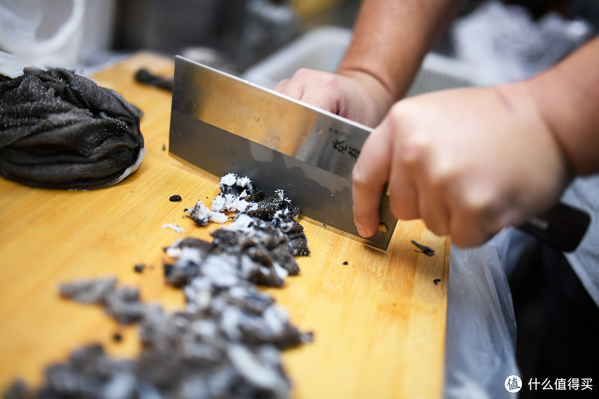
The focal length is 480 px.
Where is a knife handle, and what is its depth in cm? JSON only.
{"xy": [559, 226], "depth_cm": 27.4}
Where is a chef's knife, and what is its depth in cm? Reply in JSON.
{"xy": [294, 151], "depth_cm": 32.8}
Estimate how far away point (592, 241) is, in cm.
37.8
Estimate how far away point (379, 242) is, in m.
0.333
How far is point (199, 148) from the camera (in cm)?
36.3
